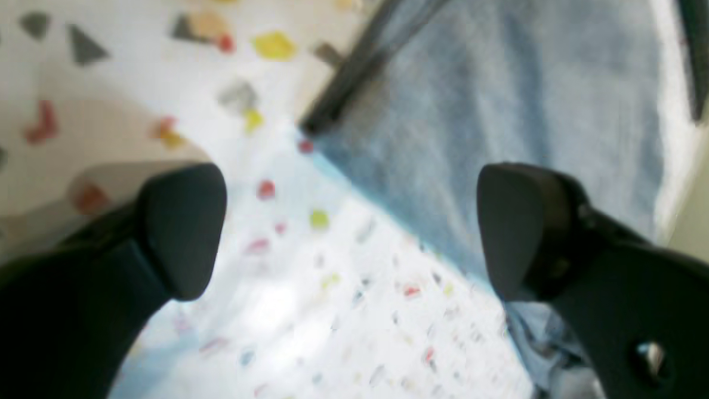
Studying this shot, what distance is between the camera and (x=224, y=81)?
0.111 metres

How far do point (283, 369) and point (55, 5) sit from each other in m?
0.150

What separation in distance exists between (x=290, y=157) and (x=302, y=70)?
3.4cm

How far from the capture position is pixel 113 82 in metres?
0.093

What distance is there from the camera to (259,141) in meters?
0.122

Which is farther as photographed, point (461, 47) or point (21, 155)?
point (461, 47)

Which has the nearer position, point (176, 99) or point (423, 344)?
point (176, 99)

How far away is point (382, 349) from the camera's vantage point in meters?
0.185

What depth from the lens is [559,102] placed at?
9.67 inches

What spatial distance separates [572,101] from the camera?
25.6 cm

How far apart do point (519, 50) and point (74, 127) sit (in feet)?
0.731

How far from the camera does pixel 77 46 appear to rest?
87 mm

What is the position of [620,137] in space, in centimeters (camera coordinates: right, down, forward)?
(28.2, -6.6, 33.9)

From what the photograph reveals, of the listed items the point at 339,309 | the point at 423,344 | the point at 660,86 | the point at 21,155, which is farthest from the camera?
the point at 660,86

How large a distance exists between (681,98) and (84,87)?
653mm

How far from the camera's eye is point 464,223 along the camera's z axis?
20.6 cm

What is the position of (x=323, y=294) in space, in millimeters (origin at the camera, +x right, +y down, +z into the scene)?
(-14, 45, 153)

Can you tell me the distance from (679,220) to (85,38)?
920 millimetres

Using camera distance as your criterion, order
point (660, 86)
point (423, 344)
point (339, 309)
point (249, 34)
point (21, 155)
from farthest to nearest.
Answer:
point (660, 86), point (423, 344), point (339, 309), point (249, 34), point (21, 155)

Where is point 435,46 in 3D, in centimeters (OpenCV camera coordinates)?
(4.0, -7.6, 16.0)

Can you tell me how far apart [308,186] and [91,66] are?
0.078 metres

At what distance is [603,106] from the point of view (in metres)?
0.294
